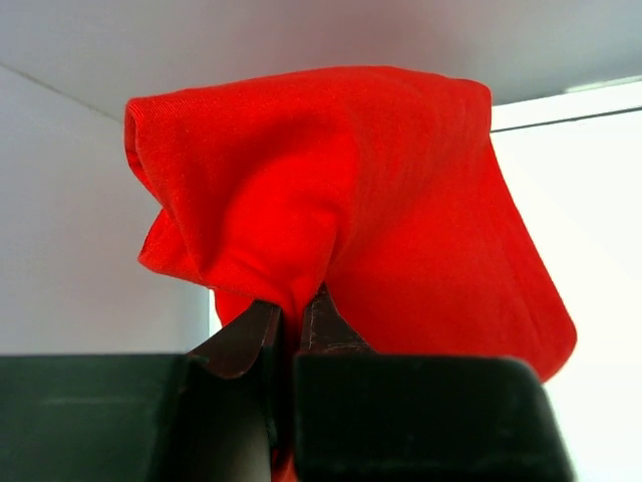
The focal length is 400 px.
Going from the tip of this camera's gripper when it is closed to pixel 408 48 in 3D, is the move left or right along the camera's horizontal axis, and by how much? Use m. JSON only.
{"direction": "right", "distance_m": 0.074}

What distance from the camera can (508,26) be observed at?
0.258 meters

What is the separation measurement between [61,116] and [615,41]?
41.7cm

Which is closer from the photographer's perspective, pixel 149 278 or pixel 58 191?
pixel 58 191

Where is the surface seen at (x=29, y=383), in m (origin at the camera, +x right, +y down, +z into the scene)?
(-0.025, 0.012, 0.034)

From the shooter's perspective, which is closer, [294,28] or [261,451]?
[261,451]

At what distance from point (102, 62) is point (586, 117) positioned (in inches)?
14.79

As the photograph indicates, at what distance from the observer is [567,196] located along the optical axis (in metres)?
0.302

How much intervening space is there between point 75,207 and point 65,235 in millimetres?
25

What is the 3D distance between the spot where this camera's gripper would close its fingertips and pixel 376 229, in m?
0.046

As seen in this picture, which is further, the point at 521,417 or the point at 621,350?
the point at 621,350

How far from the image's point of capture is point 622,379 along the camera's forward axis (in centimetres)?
27.5

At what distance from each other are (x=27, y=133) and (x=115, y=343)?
7.19 inches

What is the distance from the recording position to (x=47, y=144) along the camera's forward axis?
0.301 meters

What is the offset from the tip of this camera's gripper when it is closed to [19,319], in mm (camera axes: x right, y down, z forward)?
(-201, 36, 124)

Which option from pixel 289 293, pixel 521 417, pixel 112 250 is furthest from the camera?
pixel 112 250

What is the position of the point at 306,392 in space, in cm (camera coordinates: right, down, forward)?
(-0.1, 1.3, 3.4)

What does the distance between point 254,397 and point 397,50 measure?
28.5cm

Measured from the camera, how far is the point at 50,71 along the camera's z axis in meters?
0.300

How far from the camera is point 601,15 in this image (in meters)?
0.250

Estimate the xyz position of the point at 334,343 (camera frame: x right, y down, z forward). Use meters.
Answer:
(0.005, 0.021, 0.086)

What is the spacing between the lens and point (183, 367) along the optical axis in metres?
0.041

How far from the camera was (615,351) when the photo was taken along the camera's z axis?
0.279 m

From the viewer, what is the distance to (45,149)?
299 mm

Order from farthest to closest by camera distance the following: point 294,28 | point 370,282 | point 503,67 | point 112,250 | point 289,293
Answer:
point 112,250 > point 503,67 > point 294,28 > point 370,282 > point 289,293

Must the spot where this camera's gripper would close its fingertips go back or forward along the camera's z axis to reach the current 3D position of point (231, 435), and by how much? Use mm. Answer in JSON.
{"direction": "back", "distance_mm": 91}
